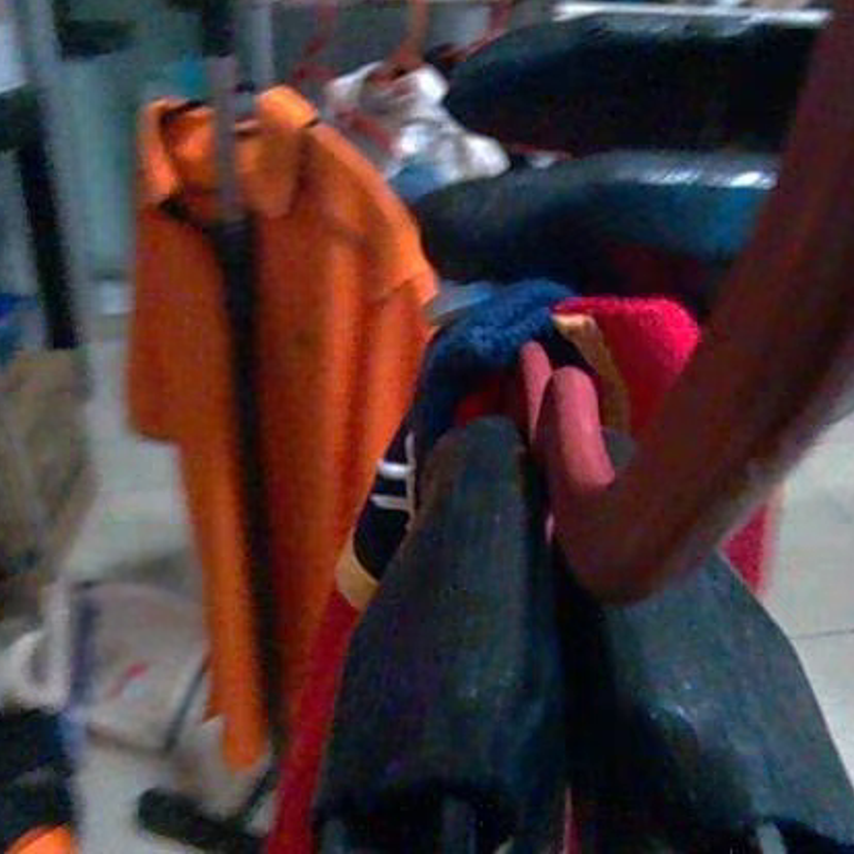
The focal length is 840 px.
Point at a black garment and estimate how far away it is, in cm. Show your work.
Position in the image: (463, 574)
Endpoints: (353, 635), (555, 635)
Span in the image = 555 - 353 = 202 px
Physical span ≈ 1.6 cm
Distance = focal length × physical span / span in the image = 840 × 1.6 / 202 = 6.7 cm
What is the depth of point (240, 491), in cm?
72.0
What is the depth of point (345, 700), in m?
0.062
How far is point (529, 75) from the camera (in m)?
0.149
